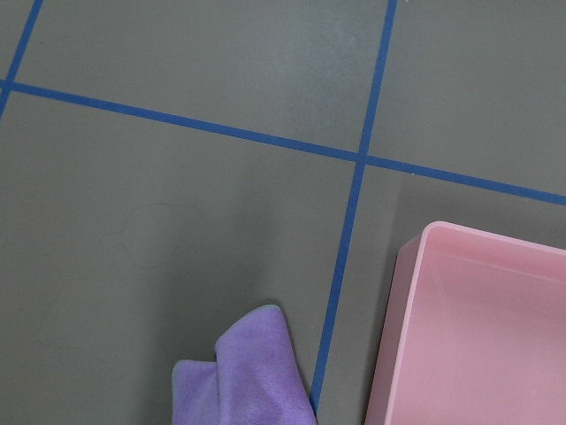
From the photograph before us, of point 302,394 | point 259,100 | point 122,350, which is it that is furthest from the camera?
point 259,100

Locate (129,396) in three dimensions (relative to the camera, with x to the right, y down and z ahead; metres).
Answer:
(-0.152, 0.181, 0.401)

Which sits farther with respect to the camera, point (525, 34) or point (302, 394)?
point (525, 34)

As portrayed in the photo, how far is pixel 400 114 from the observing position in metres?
0.444

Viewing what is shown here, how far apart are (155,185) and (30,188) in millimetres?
134

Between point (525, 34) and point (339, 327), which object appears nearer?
point (339, 327)

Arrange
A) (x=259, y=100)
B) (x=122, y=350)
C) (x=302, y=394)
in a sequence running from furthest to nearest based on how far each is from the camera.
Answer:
(x=259, y=100)
(x=122, y=350)
(x=302, y=394)

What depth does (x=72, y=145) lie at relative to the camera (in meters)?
0.442

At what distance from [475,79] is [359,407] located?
1.203ft

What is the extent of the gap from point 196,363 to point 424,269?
0.793ft

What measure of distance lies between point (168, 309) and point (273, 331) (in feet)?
0.369

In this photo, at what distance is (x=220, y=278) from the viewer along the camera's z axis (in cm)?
41.8

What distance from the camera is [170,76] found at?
0.454 metres

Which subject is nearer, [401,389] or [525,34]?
[401,389]

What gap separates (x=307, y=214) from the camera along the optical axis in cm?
42.7

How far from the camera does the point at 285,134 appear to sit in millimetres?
442

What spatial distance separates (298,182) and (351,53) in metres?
0.159

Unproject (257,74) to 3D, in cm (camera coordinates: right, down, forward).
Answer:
(-2.9, -15.1, 45.3)

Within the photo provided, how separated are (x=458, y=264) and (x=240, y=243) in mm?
223

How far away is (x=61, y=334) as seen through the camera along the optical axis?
0.411 m

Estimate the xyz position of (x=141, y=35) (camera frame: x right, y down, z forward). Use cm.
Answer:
(-16.2, -19.8, 46.2)

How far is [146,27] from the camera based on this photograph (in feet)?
1.520

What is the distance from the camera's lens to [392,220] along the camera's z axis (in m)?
0.426
